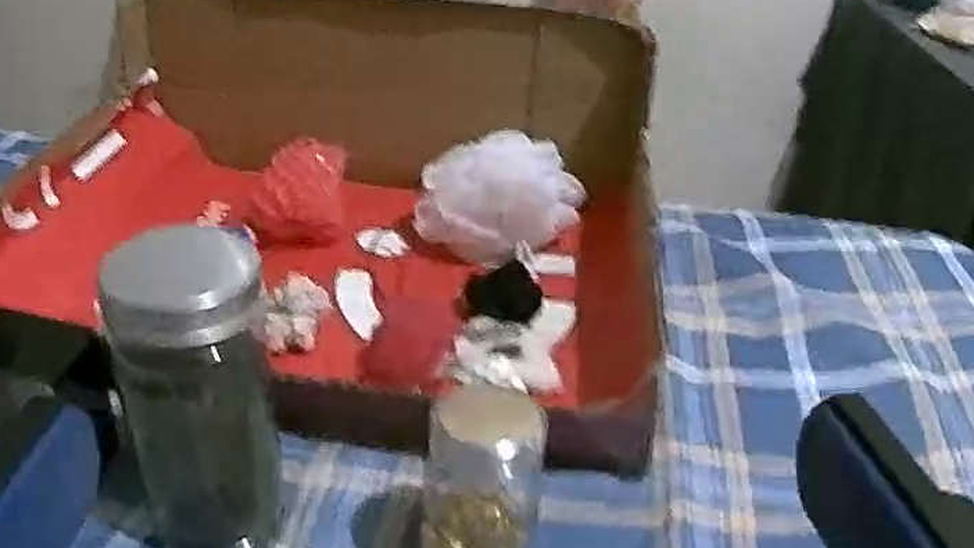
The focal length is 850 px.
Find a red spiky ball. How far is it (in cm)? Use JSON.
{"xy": [304, 190], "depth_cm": 50.0}
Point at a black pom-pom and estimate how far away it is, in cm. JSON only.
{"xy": [508, 294], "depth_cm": 44.7}
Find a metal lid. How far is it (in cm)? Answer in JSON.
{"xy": [181, 278], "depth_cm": 26.6}
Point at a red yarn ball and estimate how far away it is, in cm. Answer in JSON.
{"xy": [411, 346], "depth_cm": 38.8}
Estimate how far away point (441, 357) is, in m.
0.384
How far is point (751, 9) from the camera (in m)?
1.394
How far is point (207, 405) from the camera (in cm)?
26.6
